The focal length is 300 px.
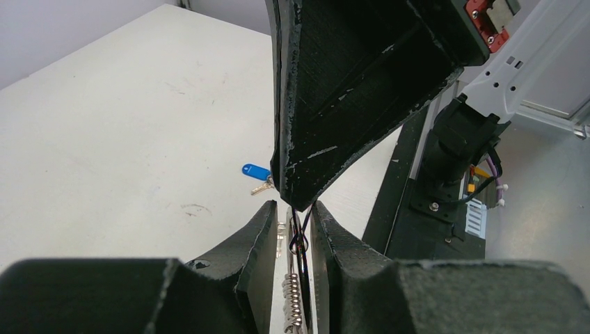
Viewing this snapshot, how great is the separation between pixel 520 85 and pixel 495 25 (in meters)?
0.33

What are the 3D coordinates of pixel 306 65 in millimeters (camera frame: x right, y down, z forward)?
(3, -37, 106)

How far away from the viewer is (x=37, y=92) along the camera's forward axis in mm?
554

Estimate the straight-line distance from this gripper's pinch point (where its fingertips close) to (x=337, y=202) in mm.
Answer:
318

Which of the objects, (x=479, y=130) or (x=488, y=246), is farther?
(x=488, y=246)

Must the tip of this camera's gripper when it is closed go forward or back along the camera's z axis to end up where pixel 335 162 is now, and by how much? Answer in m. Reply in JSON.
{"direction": "back", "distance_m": 0.027}

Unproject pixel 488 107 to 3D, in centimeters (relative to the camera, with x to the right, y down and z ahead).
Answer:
(23.3, -7.6, 36.7)

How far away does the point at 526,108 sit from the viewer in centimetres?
65.9

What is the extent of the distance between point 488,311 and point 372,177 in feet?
1.57

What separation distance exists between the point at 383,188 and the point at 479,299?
474 millimetres

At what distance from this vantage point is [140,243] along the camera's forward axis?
0.39m

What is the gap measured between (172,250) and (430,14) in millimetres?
392

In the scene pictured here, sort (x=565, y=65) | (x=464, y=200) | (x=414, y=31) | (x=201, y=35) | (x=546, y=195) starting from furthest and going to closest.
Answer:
(x=201, y=35), (x=565, y=65), (x=546, y=195), (x=464, y=200), (x=414, y=31)

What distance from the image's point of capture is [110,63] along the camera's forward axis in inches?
24.69

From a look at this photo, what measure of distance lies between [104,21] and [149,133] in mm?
364

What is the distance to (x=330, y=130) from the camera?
0.12m

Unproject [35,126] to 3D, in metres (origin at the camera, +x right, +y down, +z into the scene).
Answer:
(-0.443, -0.072, 0.501)

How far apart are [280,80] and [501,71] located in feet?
1.17

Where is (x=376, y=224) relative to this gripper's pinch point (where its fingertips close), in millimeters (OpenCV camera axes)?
(117, 63, 298)

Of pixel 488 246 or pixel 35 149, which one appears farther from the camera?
pixel 35 149

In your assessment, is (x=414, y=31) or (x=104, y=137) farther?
(x=104, y=137)

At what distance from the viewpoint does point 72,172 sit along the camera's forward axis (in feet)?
1.48

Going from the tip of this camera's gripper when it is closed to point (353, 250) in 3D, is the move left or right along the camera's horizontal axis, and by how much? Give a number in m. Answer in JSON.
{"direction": "right", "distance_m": 0.017}

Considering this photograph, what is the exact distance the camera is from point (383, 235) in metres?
0.44

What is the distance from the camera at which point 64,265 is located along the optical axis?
34 mm

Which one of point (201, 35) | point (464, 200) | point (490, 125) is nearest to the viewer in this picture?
point (490, 125)

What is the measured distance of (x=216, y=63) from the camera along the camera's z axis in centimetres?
65.5
